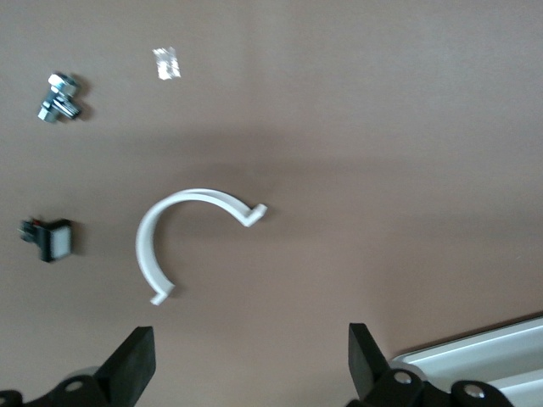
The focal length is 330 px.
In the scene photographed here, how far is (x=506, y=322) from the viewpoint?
0.406m

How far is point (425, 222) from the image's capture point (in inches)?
14.86

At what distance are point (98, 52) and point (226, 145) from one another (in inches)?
6.74

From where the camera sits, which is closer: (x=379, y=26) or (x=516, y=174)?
(x=379, y=26)

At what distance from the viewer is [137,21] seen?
1.128 ft

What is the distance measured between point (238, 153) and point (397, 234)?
8.17 inches

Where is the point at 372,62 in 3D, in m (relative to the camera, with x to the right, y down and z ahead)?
(0.100, -0.147, 0.332)

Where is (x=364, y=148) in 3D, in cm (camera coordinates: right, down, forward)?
(9.9, -6.4, 35.9)

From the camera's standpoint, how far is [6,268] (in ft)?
1.526

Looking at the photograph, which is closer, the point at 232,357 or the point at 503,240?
the point at 503,240

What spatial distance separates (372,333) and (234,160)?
287 mm

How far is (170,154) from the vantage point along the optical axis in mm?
386

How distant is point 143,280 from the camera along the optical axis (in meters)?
0.446

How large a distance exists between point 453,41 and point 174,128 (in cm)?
30.4

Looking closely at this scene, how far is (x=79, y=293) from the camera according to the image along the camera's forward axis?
1.526 ft

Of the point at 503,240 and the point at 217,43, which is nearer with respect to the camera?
the point at 217,43

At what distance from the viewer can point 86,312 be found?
1.556 feet

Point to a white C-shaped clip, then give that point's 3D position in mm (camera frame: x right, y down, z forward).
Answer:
[146,242], at (-161, 45, 412)
